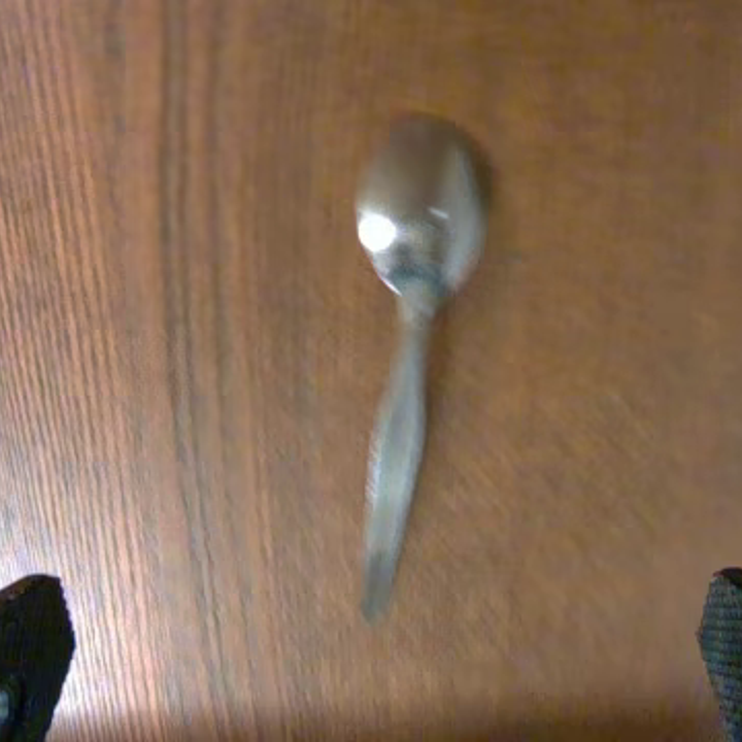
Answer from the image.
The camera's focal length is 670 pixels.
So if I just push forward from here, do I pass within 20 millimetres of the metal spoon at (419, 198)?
no
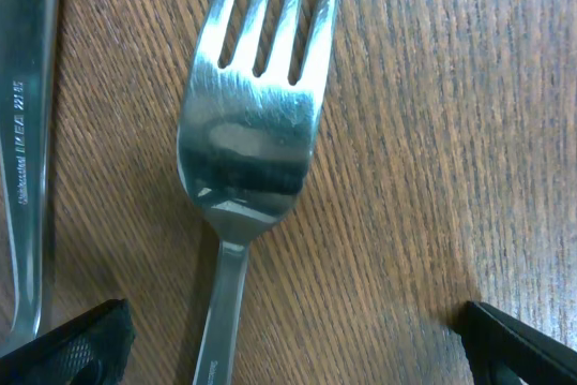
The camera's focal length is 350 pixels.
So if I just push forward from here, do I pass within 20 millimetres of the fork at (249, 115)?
no
